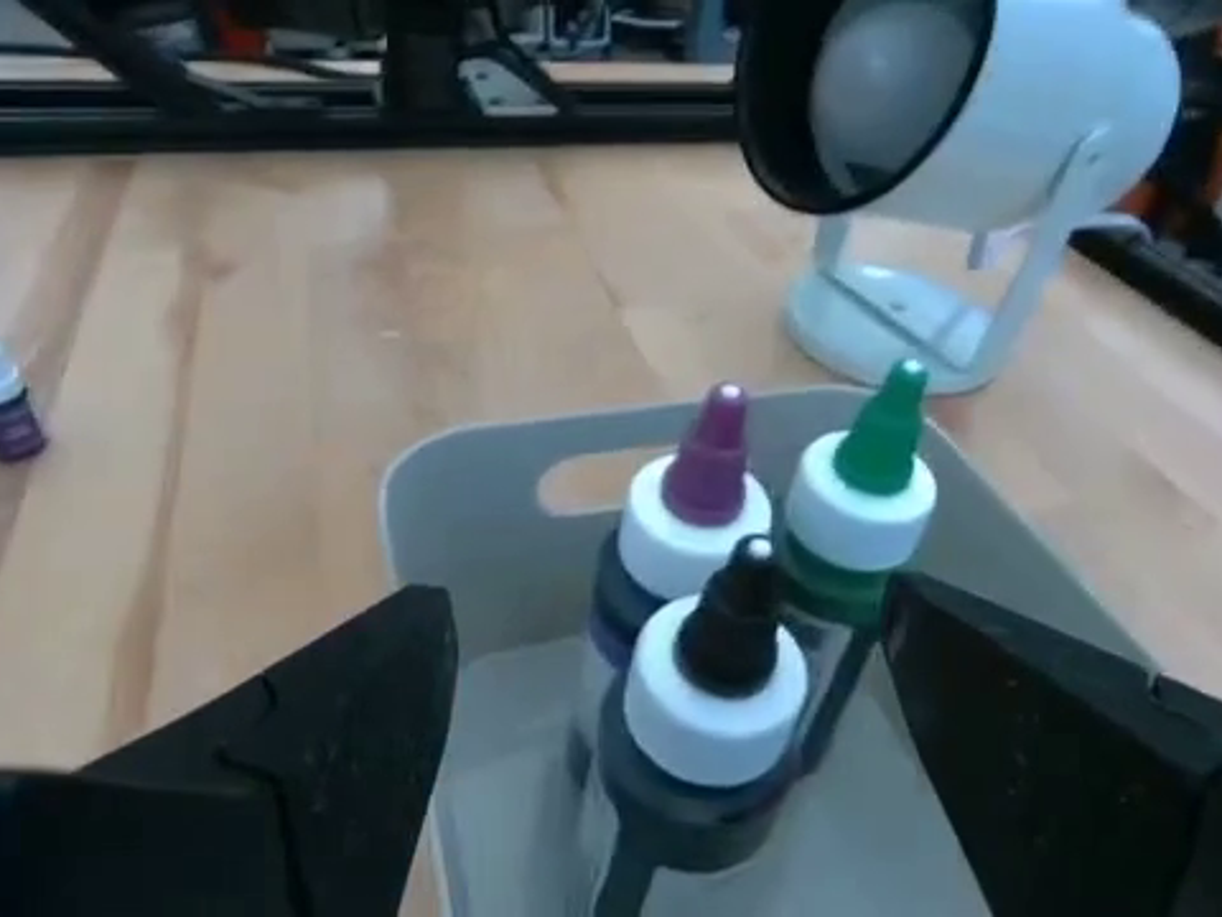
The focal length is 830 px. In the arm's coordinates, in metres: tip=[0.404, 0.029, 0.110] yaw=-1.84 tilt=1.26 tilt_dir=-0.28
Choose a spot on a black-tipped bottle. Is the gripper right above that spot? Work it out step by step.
Black-tipped bottle: at (696, 767)
Going straight down, the gripper lands at: (658, 703)
Offset right in the picture ≈ 0.006 m
Offset up in the picture ≈ -0.006 m
Picture right, in the arm's axes = (cos(yaw), sin(yaw)) = (cos(-1.84), sin(-1.84)) = (-0.266, -0.964)
Picture up, in the arm's axes = (-sin(yaw), cos(yaw)) = (0.964, -0.266)
Move = offset right × picture right + offset up × picture up = 0.006 × (-0.266, -0.964) + (-0.006) × (0.964, -0.266) = (-0.007, -0.004) m
Goal = tip + move = (0.404, 0.029) + (-0.007, -0.004) = (0.397, 0.025) m
Length of the move = √((-0.007)² + (-0.004)²) = 0.008 m
Lined up (within 0.02 m)? 0.008 < 0.02, so yes
